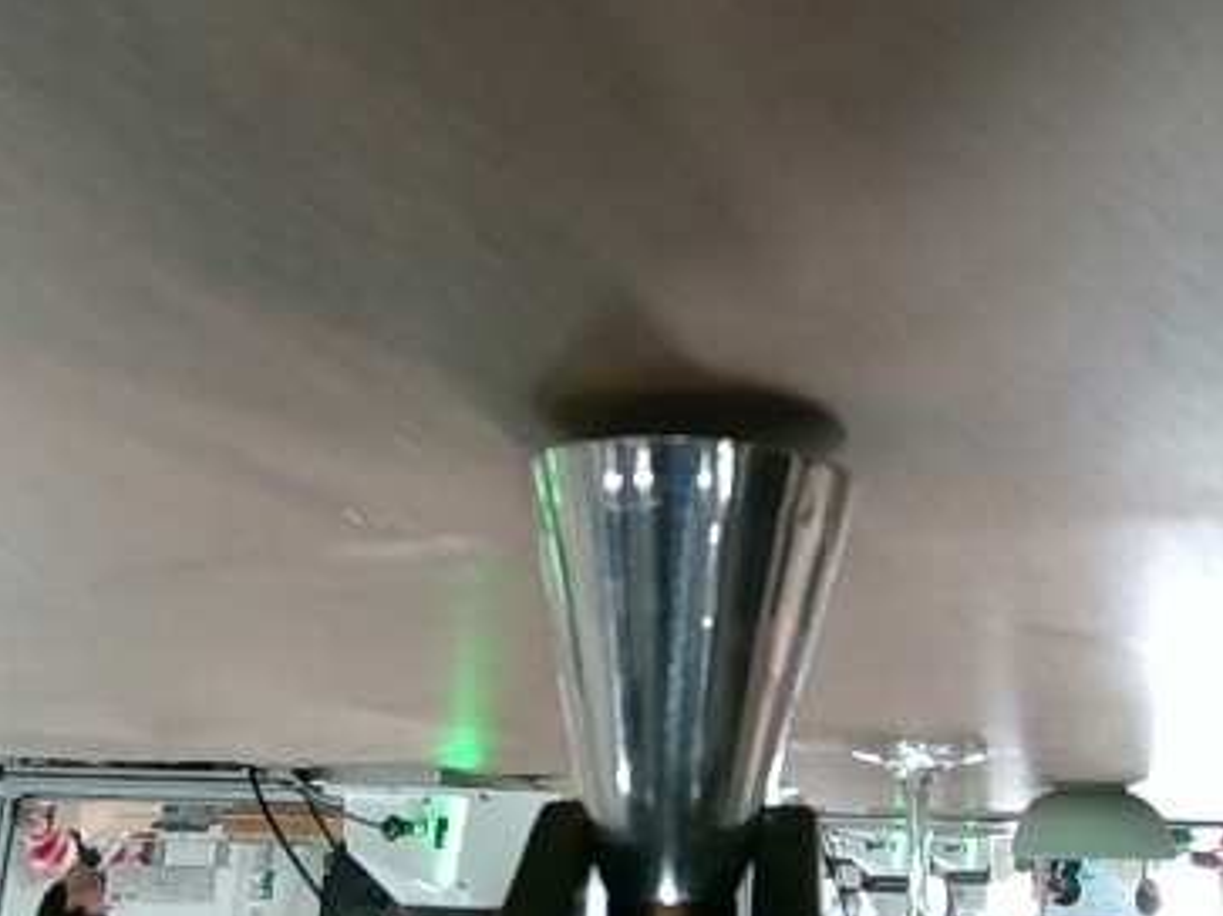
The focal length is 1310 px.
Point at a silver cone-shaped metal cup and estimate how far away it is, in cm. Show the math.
Pixel: (688, 547)
Opposite edges: (690, 439), (690, 900)
Apparent size = 900 − 439 = 461 px
Physical size ≈ 5.0 cm
Distance from the camera = focal length × physical size ÷ apparent size = 1310 × 5.0 ÷ 461 = 14.2 cm
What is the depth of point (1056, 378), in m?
0.132
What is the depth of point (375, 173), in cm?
9.3
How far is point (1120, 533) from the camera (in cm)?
19.8
